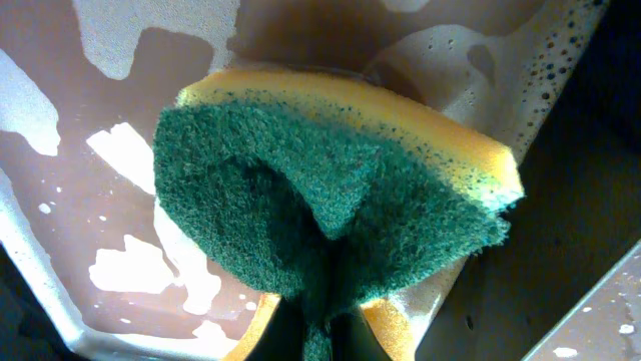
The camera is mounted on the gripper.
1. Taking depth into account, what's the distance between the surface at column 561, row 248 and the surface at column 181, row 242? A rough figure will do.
5 inches
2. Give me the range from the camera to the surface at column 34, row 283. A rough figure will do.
6 inches
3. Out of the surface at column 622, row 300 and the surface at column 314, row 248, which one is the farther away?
The surface at column 622, row 300
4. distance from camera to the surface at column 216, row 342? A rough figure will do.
6 inches
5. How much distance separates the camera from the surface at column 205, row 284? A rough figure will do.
5 inches
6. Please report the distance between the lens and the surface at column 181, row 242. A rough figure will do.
5 inches
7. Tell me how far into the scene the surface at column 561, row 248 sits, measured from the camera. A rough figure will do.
3 inches
